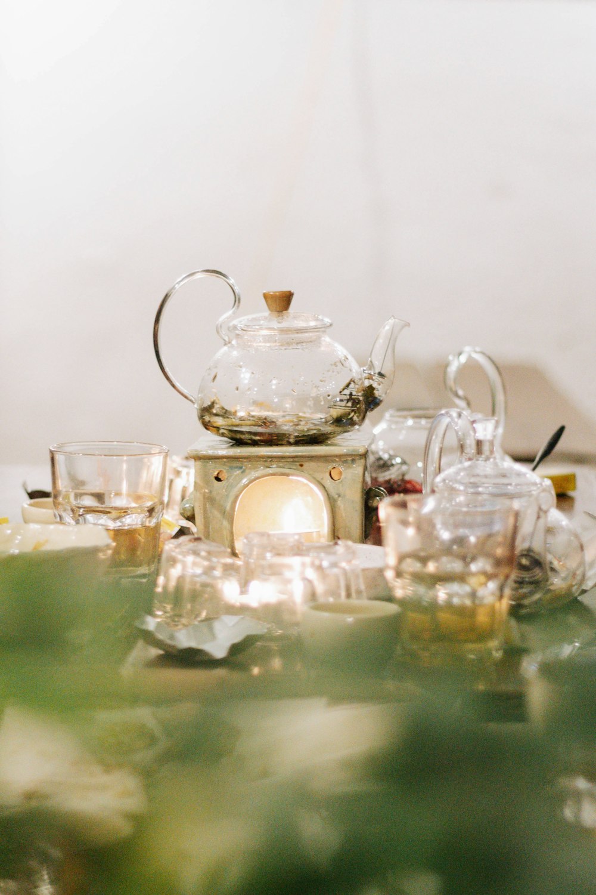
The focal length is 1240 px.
**How much more distant than the glass cup with faceted sides near x=449, y=574 is the glass lid near x=280, y=318? A rough figure will do. Tell me briefly.**
Roughly 34 cm.

**Would you say the curved glass teapot handle near x=218, y=325 sits under 50 cm away from the camera? Yes or no?**
no

**Is it the case that the white ceramic bowl near x=350, y=633 is closer to the camera than the clear glass teapot near x=284, y=374? Yes or no?**
yes

**Report the depth value at pixel x=148, y=752. A rough figure will do. Tell me briefly.**
That's 64 cm.

**Depth to pixel x=143, y=749, please. A rough figure will do. Tell me briefly.**
The depth is 64 cm.

**Between the clear glass teapot near x=284, y=374 and the glass cup with faceted sides near x=449, y=574, how far is it? A rough figure will do. Tell me briefly.**
Roughly 34 cm in a straight line.

**how far between the white ceramic bowl near x=350, y=633 and pixel x=143, y=749
A rough figure will do. Tell me briefly.**
Around 13 cm, point to point.

